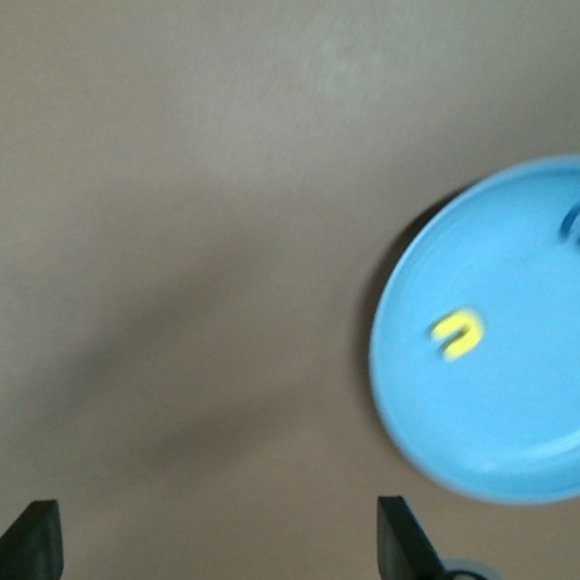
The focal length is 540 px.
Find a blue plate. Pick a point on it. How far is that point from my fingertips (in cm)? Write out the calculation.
Where the fingertips would meet: at (220, 505), depth ≈ 16.4 cm
Blue plate: at (534, 342), depth ≈ 31.8 cm
Forward = object depth − fingertip depth = 31.8 − 16.4 = 15.4 cm
Right of the fingertips ≈ 17.7 cm
Down from the fingertips ≈ -4.1 cm
Total distance = √(forward² + right² + down²) = √(15.4² + 17.7² + (-4.1)²) = 23.8 cm
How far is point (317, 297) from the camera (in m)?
0.311
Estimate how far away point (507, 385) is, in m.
0.323
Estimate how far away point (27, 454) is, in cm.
33.1
